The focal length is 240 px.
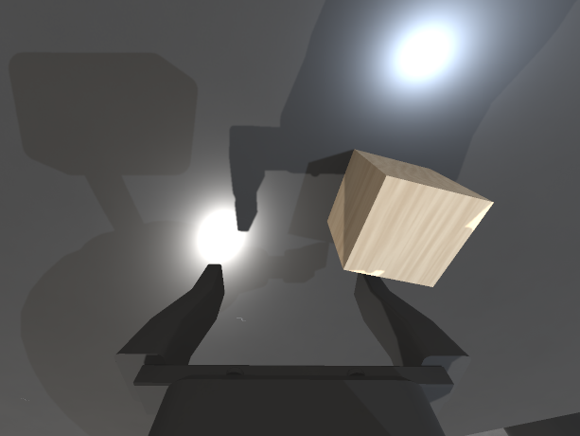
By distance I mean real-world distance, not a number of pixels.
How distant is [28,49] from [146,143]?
54 millimetres

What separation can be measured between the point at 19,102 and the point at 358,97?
155 millimetres

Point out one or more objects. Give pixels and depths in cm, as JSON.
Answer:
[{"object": "cube", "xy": [401, 219], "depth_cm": 9.1}]

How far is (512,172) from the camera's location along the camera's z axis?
128mm

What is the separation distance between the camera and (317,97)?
4.27 inches

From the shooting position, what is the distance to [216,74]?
103 millimetres

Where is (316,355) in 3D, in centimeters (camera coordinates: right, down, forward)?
(2.1, 11.5, 20.0)

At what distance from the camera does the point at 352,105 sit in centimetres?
11.0

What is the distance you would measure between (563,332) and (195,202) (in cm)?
29.2

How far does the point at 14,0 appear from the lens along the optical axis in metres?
0.089

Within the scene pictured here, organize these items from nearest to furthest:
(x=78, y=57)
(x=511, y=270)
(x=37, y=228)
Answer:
(x=78, y=57) → (x=37, y=228) → (x=511, y=270)

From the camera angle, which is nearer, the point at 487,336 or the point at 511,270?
the point at 511,270

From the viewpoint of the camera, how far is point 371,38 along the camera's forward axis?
99 mm

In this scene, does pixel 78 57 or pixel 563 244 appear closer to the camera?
pixel 78 57

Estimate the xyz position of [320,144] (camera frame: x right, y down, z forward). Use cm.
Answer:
(1.5, -3.7, 11.8)

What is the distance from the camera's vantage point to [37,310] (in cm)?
16.7

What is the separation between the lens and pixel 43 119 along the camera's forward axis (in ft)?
0.358

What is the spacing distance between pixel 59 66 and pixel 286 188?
11.2cm
